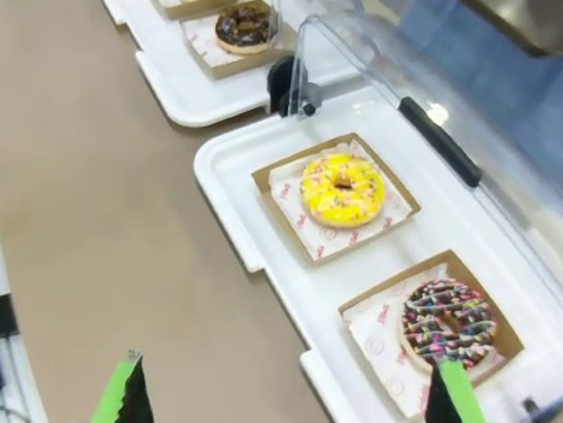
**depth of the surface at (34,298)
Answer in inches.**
It's roughly 19.7 inches from the lens.

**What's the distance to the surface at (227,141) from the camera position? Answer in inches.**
Looks like 23.4 inches.

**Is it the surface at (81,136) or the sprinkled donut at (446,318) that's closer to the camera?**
Closer: the sprinkled donut at (446,318)

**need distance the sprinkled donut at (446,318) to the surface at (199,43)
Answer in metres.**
The distance is about 0.528 metres.

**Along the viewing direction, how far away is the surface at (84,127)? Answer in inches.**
About 25.3 inches from the camera.

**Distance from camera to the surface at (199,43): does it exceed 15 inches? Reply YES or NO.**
YES

